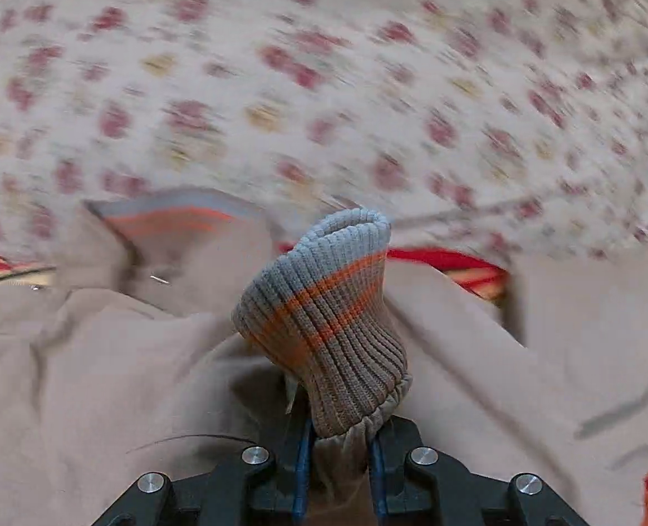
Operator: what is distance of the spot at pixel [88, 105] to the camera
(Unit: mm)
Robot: 214 mm.
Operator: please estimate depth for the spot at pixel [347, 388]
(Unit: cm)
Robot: 8.9 cm.
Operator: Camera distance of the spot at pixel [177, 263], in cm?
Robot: 23.1 cm.
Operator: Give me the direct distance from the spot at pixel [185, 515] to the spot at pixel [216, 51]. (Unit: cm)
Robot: 29.2 cm.
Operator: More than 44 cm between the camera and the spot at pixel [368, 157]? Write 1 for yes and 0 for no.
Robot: 0
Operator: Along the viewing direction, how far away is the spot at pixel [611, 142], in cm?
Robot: 28.8 cm.
